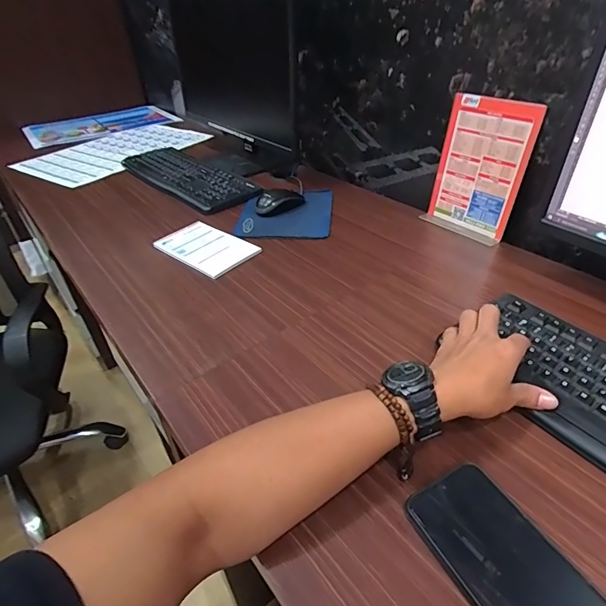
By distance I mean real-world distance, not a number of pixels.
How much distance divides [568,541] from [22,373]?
118.7cm

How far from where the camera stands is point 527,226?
0.686m

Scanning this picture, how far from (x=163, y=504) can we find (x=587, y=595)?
30.4cm

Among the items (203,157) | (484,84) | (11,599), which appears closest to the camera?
(11,599)

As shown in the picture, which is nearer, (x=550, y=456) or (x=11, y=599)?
(x=11, y=599)

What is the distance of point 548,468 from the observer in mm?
373

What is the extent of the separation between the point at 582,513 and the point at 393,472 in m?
0.157

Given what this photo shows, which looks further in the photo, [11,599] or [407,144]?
[407,144]

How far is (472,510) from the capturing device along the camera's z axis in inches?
13.21

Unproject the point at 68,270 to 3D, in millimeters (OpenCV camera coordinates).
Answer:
(-656, -91, 1137)

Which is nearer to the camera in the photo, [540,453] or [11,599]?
[11,599]

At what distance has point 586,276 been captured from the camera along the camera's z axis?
0.626 m

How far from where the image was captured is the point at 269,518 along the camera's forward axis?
0.306m

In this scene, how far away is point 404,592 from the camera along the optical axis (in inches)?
11.73

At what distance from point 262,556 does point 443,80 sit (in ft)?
2.412

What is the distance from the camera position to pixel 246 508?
0.976 feet

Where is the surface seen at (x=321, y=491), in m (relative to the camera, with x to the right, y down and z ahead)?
(0.015, 0.149, 0.321)

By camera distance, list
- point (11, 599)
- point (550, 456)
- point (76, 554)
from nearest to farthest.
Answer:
1. point (11, 599)
2. point (76, 554)
3. point (550, 456)

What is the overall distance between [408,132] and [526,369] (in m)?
0.526

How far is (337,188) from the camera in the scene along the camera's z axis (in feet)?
2.905

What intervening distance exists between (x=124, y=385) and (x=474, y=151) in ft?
4.331

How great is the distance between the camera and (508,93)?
0.619 m

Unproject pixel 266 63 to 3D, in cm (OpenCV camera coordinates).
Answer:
(-11.1, -72.3, 122.9)
